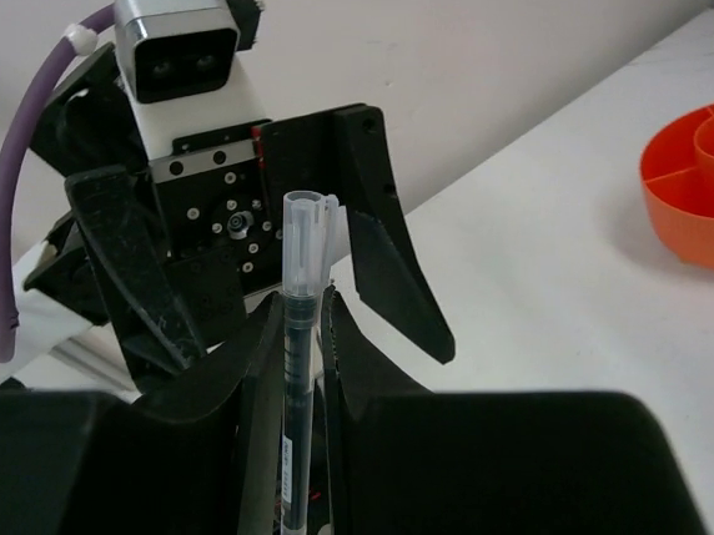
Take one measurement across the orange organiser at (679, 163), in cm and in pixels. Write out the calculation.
Actual size ≈ 13.5 cm
Opposite edges: (680, 117), (680, 258)
Apparent size = 258 - 117 = 141 px
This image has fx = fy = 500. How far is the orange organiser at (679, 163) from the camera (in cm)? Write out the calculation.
Depth = focal length · actual size / apparent size = 500 · 13.5 / 141 = 47.9 cm
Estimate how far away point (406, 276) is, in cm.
21.8
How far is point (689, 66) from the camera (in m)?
0.625
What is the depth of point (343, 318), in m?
0.117
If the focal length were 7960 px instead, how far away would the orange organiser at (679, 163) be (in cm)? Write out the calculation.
Depth = focal length · actual size / apparent size = 7960 · 13.5 / 141 = 762.1 cm
